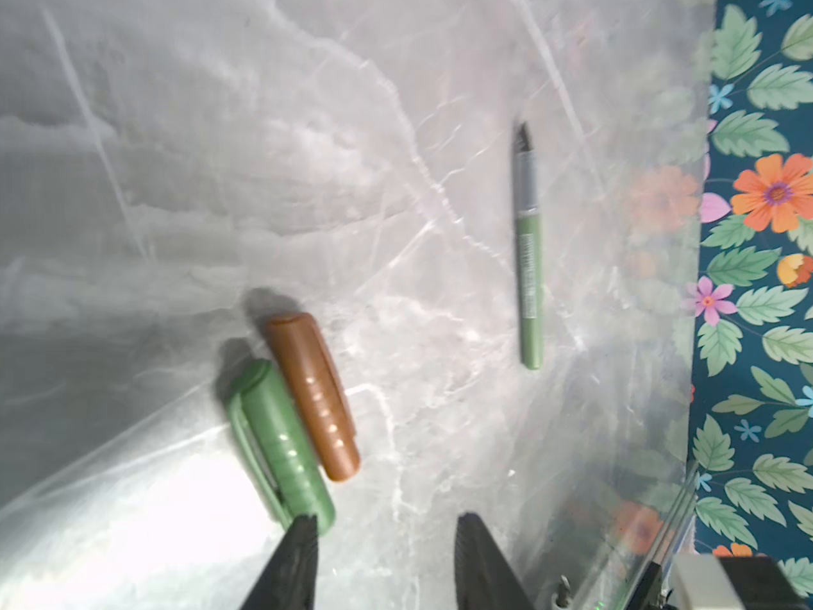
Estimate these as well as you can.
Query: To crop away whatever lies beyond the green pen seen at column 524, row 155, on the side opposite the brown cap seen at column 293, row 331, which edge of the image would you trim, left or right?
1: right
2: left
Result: 1: right
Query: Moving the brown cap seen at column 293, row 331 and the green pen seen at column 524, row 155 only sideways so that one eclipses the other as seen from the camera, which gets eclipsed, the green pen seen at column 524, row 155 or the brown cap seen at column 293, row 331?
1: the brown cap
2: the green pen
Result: 2: the green pen
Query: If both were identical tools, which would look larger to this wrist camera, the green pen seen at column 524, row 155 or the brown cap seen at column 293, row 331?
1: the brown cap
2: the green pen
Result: 1: the brown cap
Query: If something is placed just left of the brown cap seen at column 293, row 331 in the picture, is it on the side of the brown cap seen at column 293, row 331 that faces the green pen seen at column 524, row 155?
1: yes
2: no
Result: 2: no
